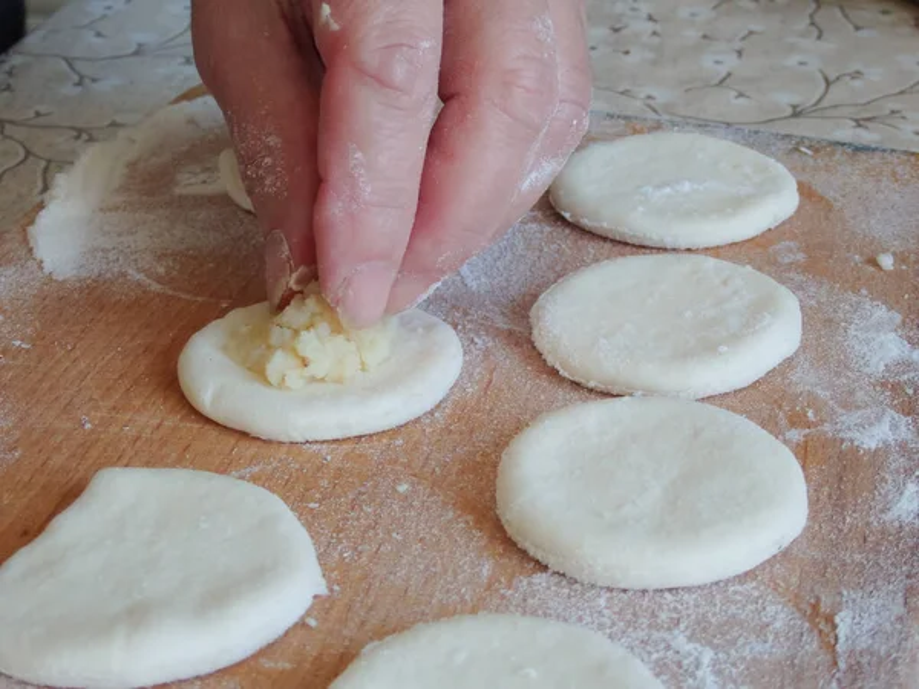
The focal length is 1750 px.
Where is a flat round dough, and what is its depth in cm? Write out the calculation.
Location: (648, 493)
Edges: (498, 487), (804, 499)
Span in the image = √((804 - 498)² + (499 - 487)²) = 306 px
Real span ≈ 6.4 cm
Distance from the camera = focal length × real span / span in the image = 1750 × 6.4 / 306 = 36.6 cm
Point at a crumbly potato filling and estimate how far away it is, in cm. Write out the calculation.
Location: (310, 345)
Edges: (228, 346), (391, 343)
Span in the image = √((391 - 228)² + (346 - 343)²) = 163 px
Real span ≈ 3.7 cm
Distance from the camera = focal length × real span / span in the image = 1750 × 3.7 / 163 = 39.7 cm
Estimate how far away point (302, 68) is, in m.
0.389
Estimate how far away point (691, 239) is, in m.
0.455
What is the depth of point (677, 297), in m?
0.427
